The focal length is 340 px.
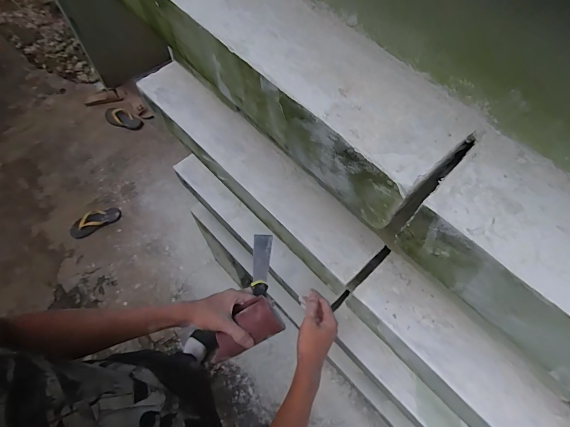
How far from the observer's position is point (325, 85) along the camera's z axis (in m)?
0.279

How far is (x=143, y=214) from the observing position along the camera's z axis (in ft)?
5.812

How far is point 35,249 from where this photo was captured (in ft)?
5.340

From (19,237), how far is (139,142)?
74.6cm

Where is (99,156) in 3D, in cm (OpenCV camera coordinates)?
(-101.5, -31.2, 187.5)

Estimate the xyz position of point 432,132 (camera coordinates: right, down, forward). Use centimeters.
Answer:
(11.2, -6.2, 26.2)

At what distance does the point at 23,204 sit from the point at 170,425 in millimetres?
1738

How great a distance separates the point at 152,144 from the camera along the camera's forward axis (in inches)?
76.15

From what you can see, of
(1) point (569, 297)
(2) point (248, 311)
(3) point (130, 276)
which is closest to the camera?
(1) point (569, 297)

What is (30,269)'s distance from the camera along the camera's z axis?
1.593 metres

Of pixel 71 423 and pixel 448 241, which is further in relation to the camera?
pixel 71 423

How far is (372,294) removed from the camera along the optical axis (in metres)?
0.487

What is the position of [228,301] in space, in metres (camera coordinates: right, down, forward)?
(-0.096, 0.148, 0.581)

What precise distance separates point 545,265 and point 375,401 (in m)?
0.873

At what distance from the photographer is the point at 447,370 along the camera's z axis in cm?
44.5

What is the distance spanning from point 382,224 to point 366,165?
0.201 ft

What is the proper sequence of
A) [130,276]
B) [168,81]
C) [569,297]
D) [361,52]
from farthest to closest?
[130,276] → [168,81] → [361,52] → [569,297]

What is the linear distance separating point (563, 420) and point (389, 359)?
12.94 inches

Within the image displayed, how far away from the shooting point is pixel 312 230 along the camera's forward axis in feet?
1.749

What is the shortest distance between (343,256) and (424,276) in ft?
0.392

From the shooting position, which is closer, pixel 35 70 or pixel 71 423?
pixel 71 423

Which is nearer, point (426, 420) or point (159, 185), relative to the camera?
point (426, 420)

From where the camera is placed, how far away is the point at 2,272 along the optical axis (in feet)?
5.118
